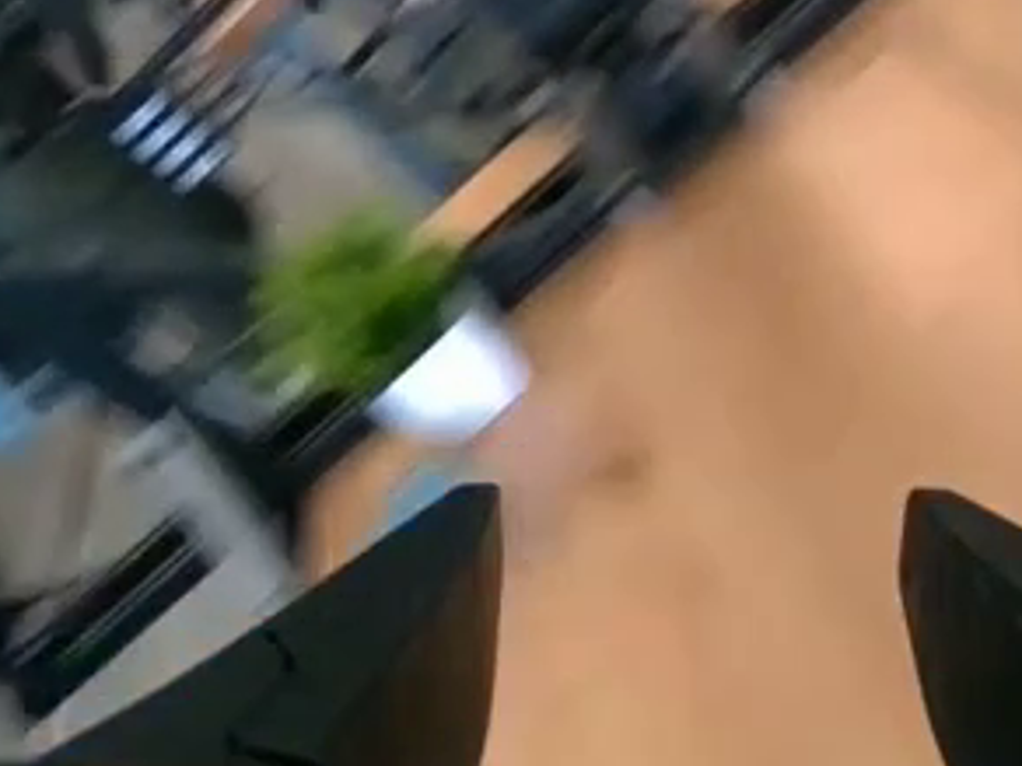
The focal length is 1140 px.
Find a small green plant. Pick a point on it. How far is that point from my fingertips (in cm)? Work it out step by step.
Where the fingertips would meet: at (717, 534), depth ≈ 10.9 cm
Small green plant: at (358, 285), depth ≈ 60.8 cm
Ahead = object depth - fingertip depth = 60.8 - 10.9 = 49.9 cm
Right of the fingertips ≈ -14.3 cm
Down from the fingertips ≈ -4.8 cm
Distance = √(ahead² + right² + down²) = √(49.9² + (-14.3)² + (-4.8)²) = 52.1 cm
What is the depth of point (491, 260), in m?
0.731
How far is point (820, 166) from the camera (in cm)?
62.2
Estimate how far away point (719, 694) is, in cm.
46.0
